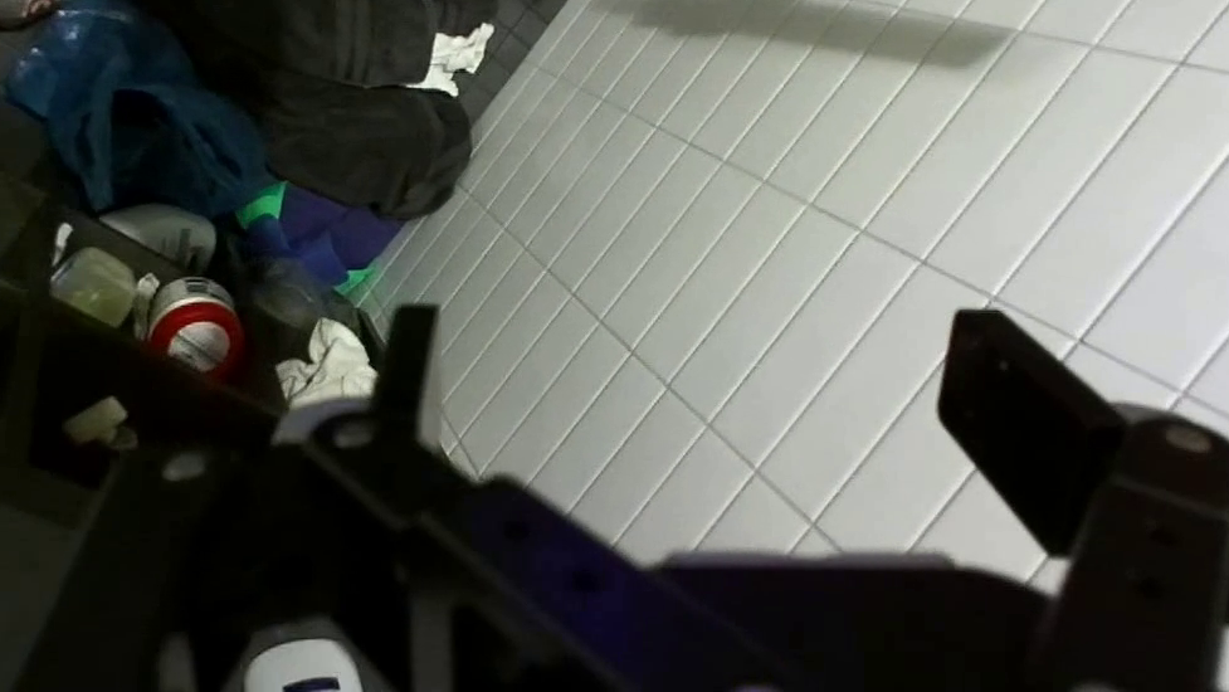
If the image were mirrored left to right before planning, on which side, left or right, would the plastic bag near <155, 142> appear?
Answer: right
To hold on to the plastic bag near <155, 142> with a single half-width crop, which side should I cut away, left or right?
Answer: right
